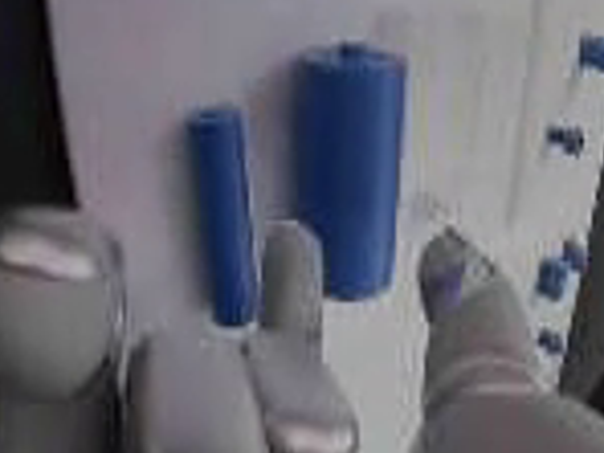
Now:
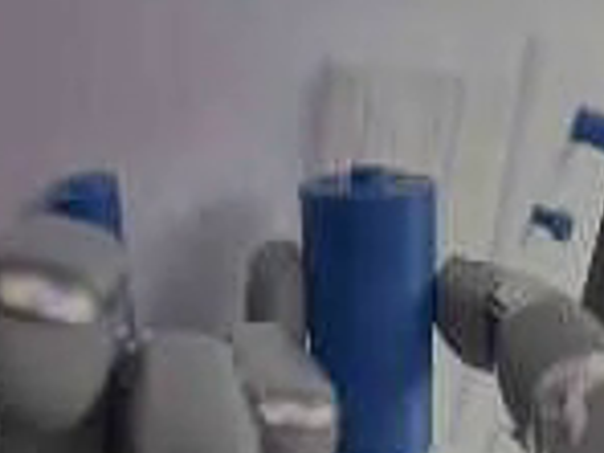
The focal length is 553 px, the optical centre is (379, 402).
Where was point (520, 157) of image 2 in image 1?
[534, 82]
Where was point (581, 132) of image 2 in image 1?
[586, 56]
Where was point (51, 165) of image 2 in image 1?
[169, 104]
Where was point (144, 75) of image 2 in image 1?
[239, 28]
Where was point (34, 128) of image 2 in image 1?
[156, 74]
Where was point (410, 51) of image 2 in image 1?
out of view
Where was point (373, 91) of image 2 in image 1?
[412, 32]
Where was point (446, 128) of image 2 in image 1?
[472, 60]
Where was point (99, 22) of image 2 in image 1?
out of view
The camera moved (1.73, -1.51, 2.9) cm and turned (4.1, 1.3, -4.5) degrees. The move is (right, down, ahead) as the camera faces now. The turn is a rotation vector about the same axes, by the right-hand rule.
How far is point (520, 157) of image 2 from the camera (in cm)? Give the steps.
In image 1: (534, 82)
Lens distortion: too large to triangulate
Depth by eye ≈ 23.4 cm
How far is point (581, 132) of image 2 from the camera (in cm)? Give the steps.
In image 1: (586, 56)
Lens distortion: too large to triangulate
Depth by eye ≈ 26.0 cm
